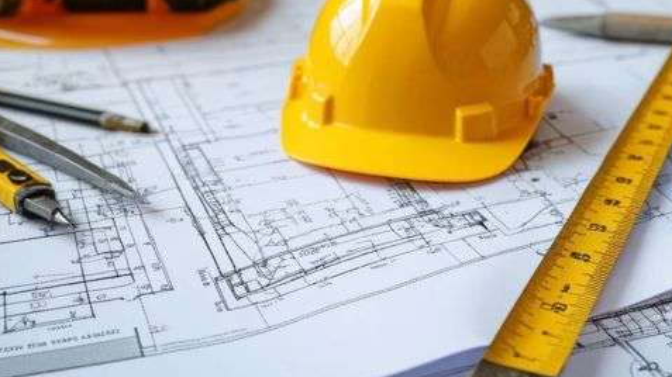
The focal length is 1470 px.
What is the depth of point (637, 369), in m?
0.533
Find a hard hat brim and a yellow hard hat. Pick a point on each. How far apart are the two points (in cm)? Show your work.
Hard hat brim: pixel (402, 151), depth ≈ 63.8 cm
Yellow hard hat: pixel (420, 69), depth ≈ 62.9 cm
Offset across the image ≈ 3.6 cm
Depth offset = 63.8 − 62.9 = 0.9 cm
Distance = √(offset across the image² + depth offset²) = √(3.6² + 0.9²) = 3.7 cm
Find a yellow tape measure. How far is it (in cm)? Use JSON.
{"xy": [583, 252], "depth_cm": 58.0}
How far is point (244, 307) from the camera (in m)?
0.556
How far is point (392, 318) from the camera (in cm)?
54.9
